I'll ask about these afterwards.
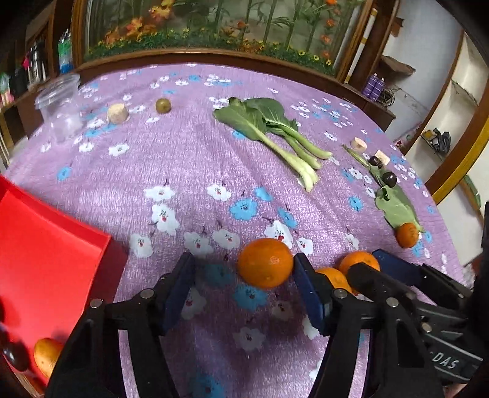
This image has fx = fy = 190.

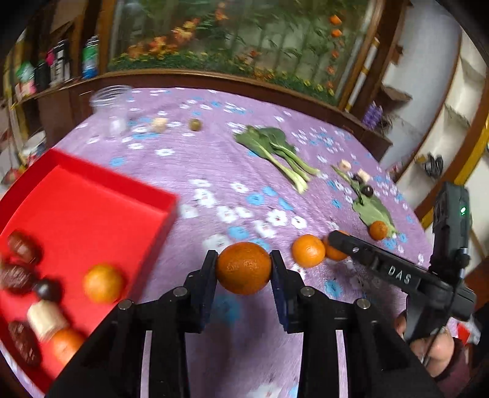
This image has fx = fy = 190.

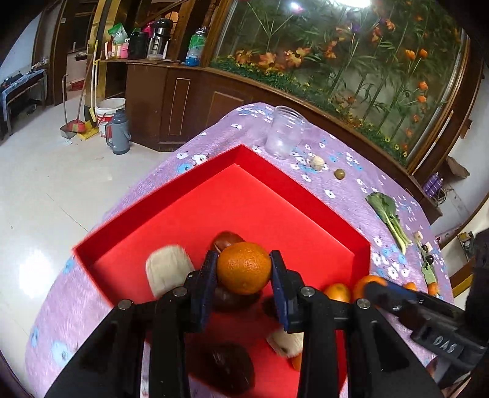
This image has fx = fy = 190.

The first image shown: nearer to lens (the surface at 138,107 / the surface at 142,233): surface at 142,233
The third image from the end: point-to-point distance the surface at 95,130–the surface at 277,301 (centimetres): 29
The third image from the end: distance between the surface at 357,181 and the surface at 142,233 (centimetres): 26
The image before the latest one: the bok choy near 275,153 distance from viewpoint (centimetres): 34
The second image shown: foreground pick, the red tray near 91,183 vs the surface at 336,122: red tray near 91,183
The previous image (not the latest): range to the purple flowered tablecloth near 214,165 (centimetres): 27
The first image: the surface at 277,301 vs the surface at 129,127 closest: surface at 277,301
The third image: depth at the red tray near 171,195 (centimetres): 18
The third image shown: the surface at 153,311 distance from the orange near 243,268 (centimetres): 5
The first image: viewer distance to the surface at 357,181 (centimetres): 23
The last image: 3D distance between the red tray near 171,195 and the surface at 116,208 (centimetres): 7
